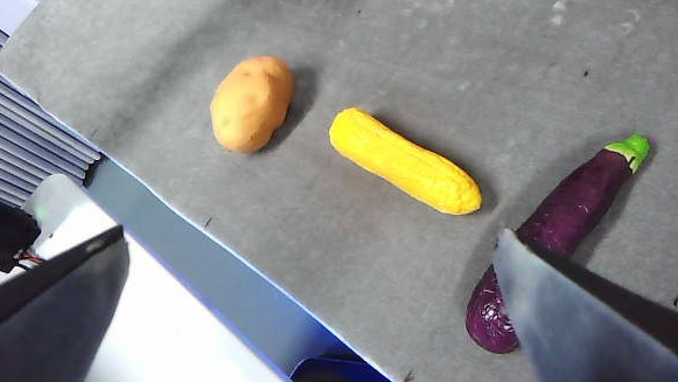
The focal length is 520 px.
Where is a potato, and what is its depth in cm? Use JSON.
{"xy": [252, 103], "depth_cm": 44.5}
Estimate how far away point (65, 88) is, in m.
0.665
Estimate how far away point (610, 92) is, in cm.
36.7
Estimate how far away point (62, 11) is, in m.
0.762
